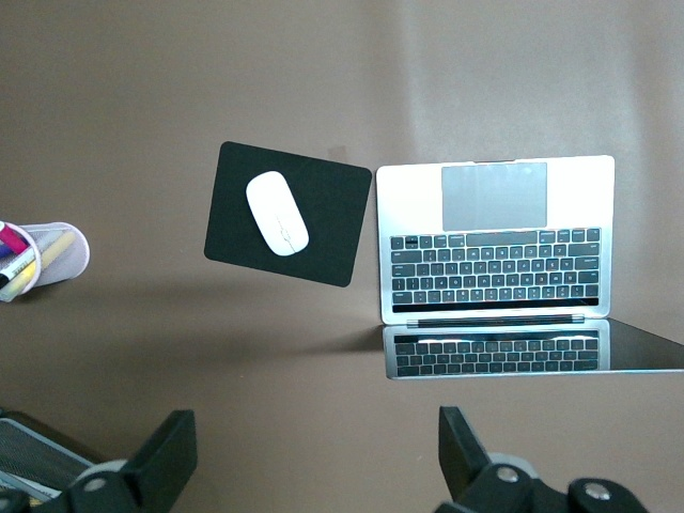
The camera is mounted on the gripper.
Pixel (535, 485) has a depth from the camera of 10.3 cm.
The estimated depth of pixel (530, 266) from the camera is 54.1 cm.
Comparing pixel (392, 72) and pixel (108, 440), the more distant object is pixel (108, 440).
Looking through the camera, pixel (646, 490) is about 57.4 cm away.
